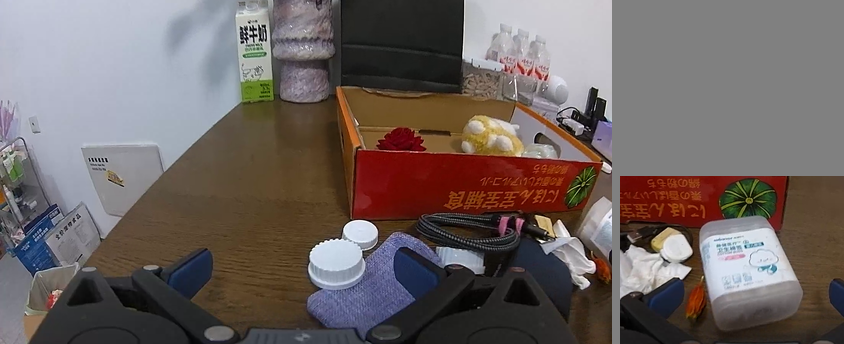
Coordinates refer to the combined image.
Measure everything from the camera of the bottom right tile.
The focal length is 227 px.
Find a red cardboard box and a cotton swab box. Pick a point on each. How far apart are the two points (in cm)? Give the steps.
Red cardboard box: pixel (672, 201), depth ~ 23.6 cm
Cotton swab box: pixel (748, 268), depth ~ 15.1 cm
Difference in the image plane ~ 10.4 cm
Depth difference = 23.6 - 15.1 = 8.5 cm
Distance = sqrt(difference in the image plane**2 + depth difference**2) = sqrt(10.4**2 + 8.5**2) = 13.4 cm
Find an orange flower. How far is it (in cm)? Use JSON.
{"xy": [696, 302], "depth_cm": 16.5}
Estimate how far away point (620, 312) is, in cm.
7.3
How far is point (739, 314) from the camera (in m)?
0.147
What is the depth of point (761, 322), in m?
0.158
